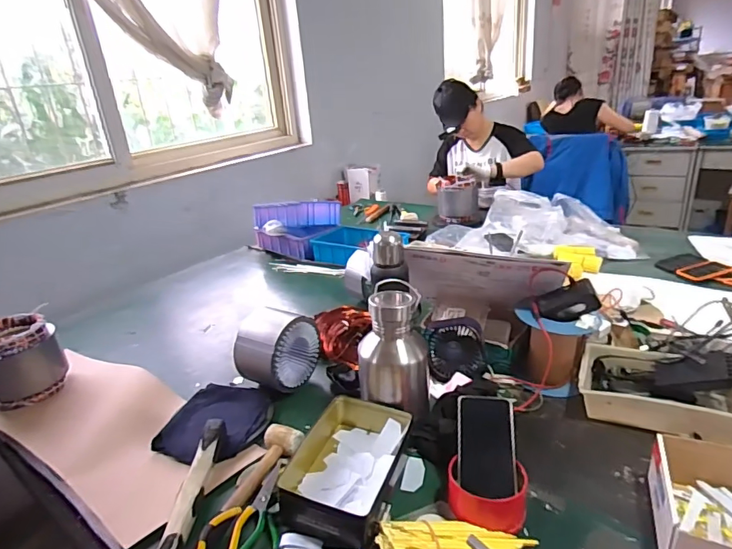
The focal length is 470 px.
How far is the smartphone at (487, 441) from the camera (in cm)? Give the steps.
Opposite edges: (487, 396), (487, 499)
Real span across the view: about 14.7 cm
Span in the image = 499 - 396 = 103 px
Distance = focal length * real span / span in the image = 470 * 14.7 / 103 = 67.1 cm
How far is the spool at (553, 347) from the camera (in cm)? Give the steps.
Opposite edges: (558, 322), (558, 397)
Real span across the view: about 14.3 cm
Span in the image = 397 - 322 = 75 px
Distance = focal length * real span / span in the image = 470 * 14.3 / 75 = 89.6 cm
